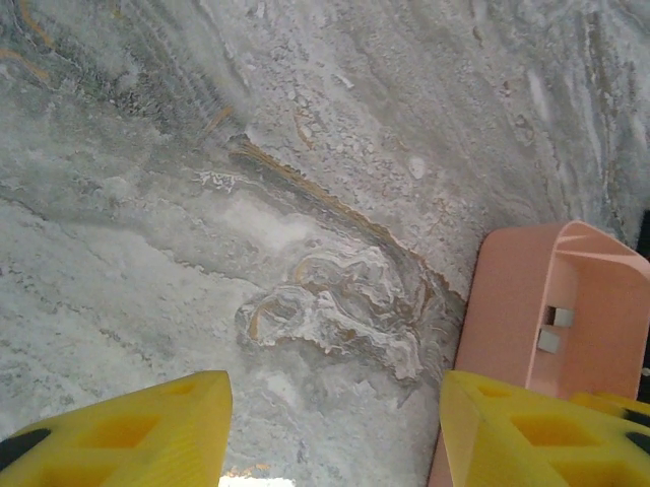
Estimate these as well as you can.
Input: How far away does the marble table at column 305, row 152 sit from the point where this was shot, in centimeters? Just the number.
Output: 15.6
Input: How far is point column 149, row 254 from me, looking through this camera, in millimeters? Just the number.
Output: 127
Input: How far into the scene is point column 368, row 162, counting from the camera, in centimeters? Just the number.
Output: 17.3
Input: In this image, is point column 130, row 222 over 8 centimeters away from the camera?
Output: Yes.
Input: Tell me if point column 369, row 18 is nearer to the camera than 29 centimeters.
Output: Yes.
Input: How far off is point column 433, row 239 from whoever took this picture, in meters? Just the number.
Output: 0.199
